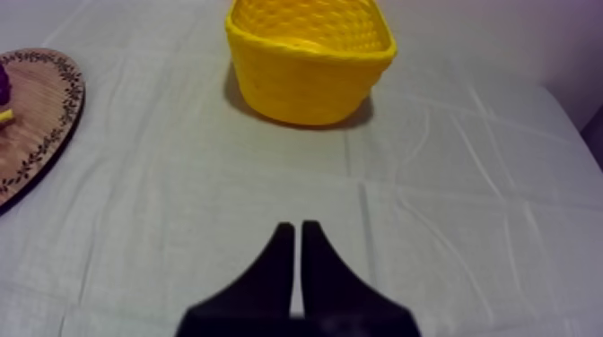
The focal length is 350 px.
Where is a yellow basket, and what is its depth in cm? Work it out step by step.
Location: (304, 84)
Opposite edges: (232, 63), (390, 63)
Size in pixels = 390 − 232 = 158 px
Real size ≈ 16.0 cm
Distance from the camera = focal length × real size / size in pixels = 350 × 16.0 / 158 = 35.4 cm
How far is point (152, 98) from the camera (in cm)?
36.4
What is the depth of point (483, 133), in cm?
47.2
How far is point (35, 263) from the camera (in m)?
0.213
